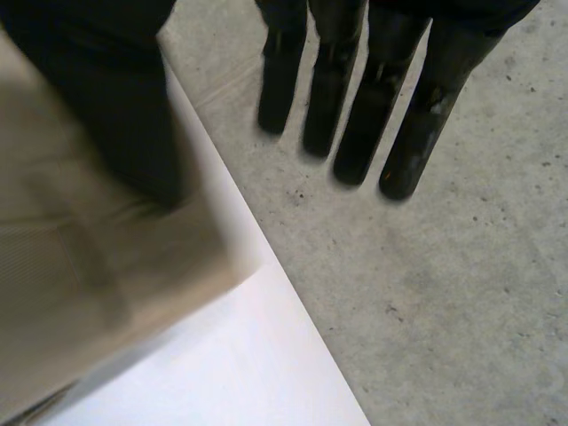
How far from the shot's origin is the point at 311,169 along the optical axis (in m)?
0.509

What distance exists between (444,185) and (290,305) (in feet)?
0.848

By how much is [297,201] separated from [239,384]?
0.300 meters

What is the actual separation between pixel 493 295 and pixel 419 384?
155 millimetres

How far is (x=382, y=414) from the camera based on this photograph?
48.2cm

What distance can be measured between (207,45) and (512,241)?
0.522 m

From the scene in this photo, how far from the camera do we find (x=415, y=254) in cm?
47.4

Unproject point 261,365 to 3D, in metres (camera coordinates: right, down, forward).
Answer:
(-0.016, 0.131, 0.295)

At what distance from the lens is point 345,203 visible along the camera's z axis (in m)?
0.497

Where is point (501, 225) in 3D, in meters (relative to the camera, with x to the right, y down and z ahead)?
(0.286, 0.020, 0.449)

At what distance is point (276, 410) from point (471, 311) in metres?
0.309

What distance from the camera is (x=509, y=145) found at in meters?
0.448

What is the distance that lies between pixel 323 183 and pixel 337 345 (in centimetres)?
23.3

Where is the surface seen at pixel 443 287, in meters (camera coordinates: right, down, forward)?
(0.217, 0.104, 0.465)

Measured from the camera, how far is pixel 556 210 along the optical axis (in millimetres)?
435

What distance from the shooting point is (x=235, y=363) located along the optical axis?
262mm

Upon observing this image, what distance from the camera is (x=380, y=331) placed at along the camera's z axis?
48.4 cm

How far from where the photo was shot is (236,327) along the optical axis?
0.291 m
